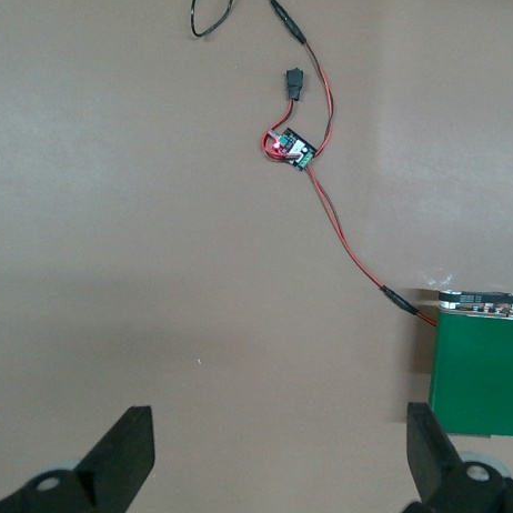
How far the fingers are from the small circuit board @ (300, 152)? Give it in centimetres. Approximately 43.5cm.
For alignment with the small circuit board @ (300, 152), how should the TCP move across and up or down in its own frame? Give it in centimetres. Left by 0.3cm, up by 15.5cm.
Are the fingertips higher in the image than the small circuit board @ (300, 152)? No.
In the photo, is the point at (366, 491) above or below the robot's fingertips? Below.
